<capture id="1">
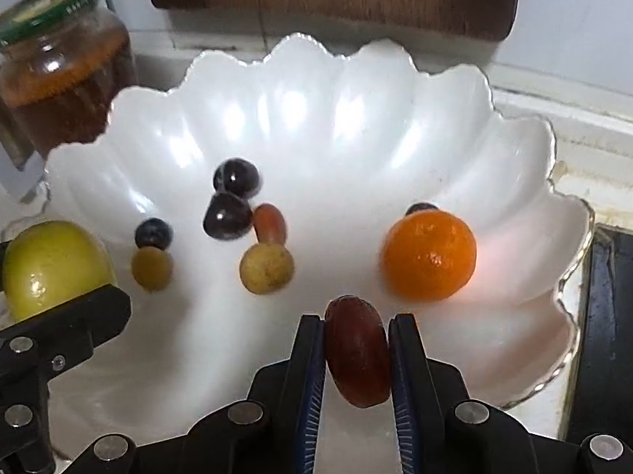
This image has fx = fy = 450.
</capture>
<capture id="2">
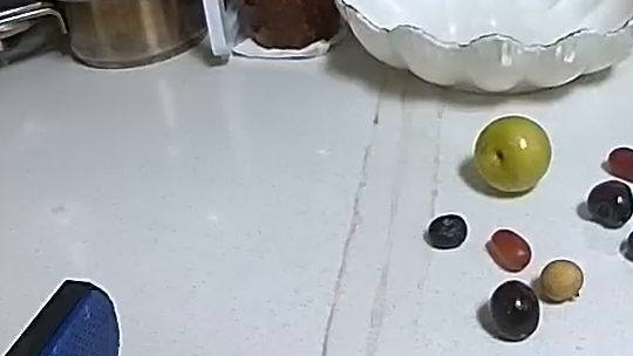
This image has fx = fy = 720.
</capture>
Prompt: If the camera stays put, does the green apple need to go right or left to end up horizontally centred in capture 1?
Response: right

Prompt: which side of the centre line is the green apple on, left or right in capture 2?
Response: right

